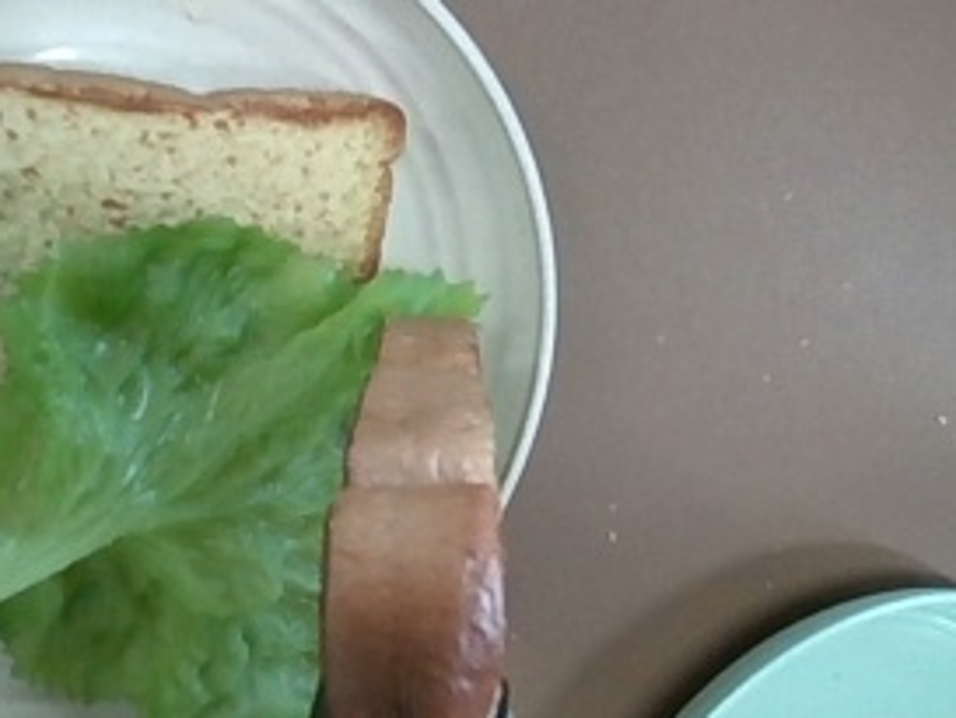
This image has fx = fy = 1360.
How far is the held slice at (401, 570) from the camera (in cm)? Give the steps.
Actual span ≈ 1.8 cm
Edge pixels: (327, 570), (502, 570)
Apparent span = 502 - 327 = 175 px
Distance from the camera = focal length · actual span / apparent span = 1360 · 1.8 / 175 = 14.0 cm
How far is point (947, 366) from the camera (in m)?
0.412
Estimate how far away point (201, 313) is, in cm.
26.8
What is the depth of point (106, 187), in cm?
27.0
